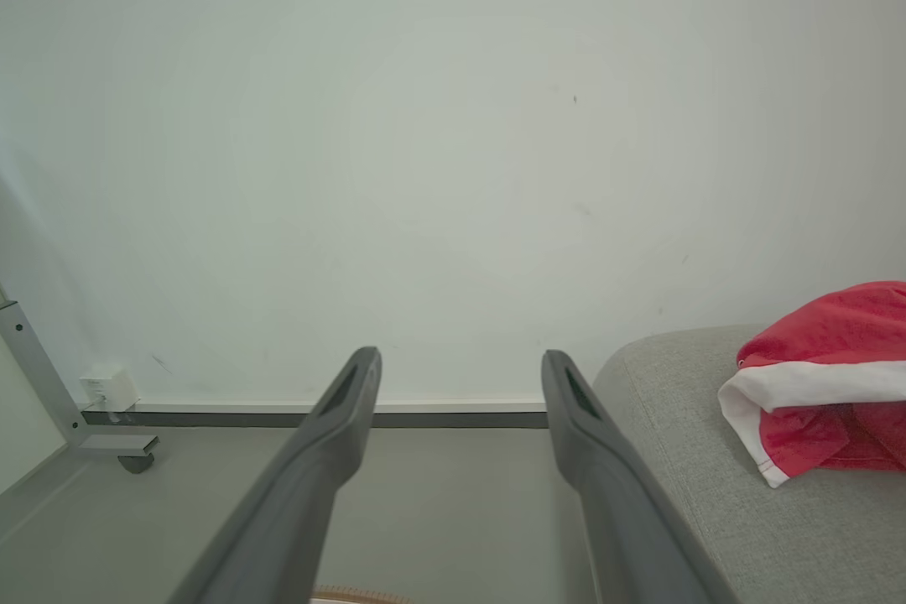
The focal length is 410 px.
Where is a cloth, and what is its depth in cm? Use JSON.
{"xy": [856, 393], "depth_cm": 22.0}
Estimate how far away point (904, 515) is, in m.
0.222
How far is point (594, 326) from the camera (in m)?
0.732
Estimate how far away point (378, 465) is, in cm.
79.6
